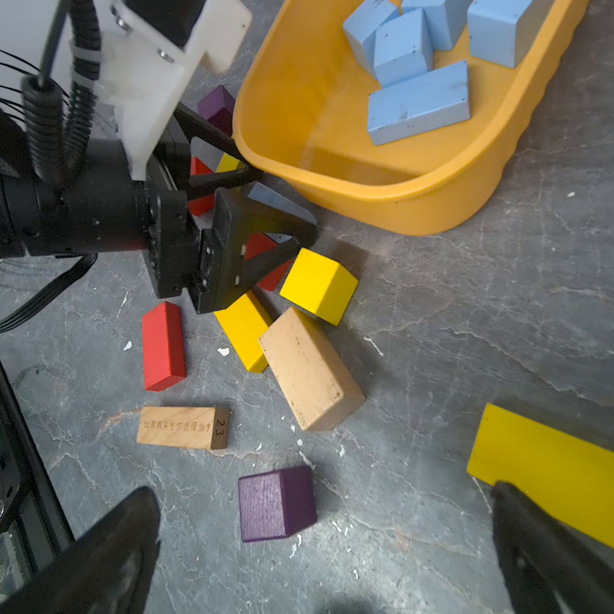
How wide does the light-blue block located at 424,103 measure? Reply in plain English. The width across the light-blue block located at 424,103 works out to 1.3 in.
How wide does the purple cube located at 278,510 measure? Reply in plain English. The width across the purple cube located at 278,510 works out to 1.5 in.
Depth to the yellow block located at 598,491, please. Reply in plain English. Relative to the camera, the yellow block located at 598,491 sits at a depth of 5.0 in.
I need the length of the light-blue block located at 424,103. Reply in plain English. In the real world, the longest dimension of the light-blue block located at 424,103 is about 2.4 in.
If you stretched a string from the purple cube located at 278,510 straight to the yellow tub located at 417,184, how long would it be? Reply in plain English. The 3D distance between the purple cube located at 278,510 and the yellow tub located at 417,184 comes to 6.1 in.
